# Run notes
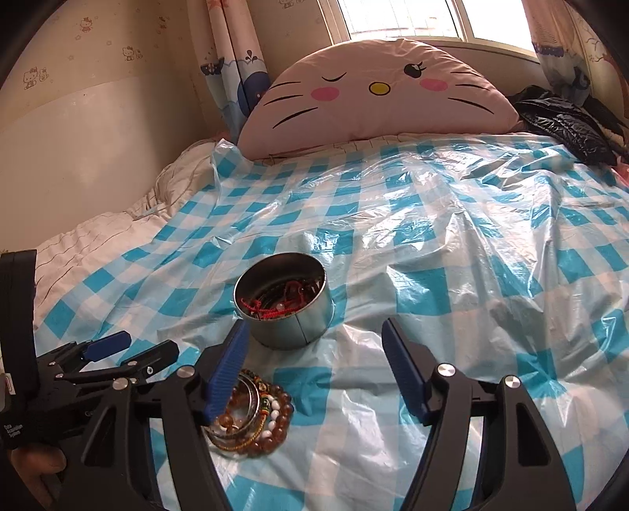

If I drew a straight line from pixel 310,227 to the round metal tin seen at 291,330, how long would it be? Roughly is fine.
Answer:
21 cm
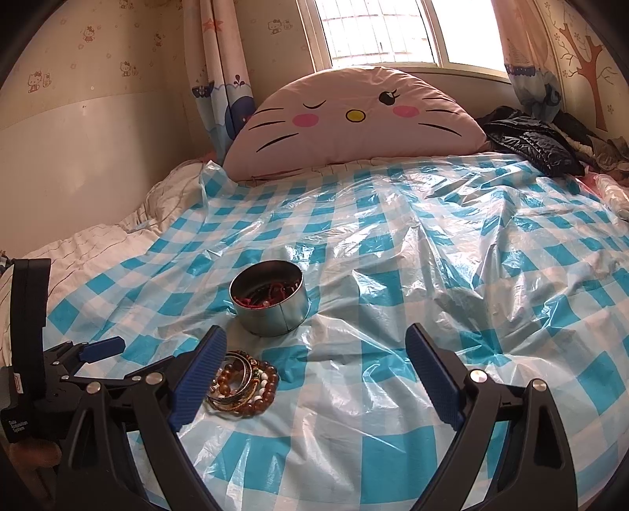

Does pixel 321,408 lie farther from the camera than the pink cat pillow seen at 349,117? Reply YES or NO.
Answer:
NO
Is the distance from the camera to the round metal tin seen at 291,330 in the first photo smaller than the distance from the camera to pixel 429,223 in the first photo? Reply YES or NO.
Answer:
YES
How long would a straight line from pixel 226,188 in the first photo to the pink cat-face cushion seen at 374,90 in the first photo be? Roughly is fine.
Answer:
59 cm
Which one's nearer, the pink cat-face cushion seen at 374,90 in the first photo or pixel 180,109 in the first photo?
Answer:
The pink cat-face cushion seen at 374,90 in the first photo
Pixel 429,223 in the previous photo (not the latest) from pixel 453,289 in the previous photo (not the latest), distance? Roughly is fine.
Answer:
13 cm
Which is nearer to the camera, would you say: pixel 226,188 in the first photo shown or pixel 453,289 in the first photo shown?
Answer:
Pixel 453,289 in the first photo shown
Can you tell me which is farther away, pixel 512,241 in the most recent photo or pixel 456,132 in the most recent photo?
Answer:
Pixel 456,132 in the most recent photo
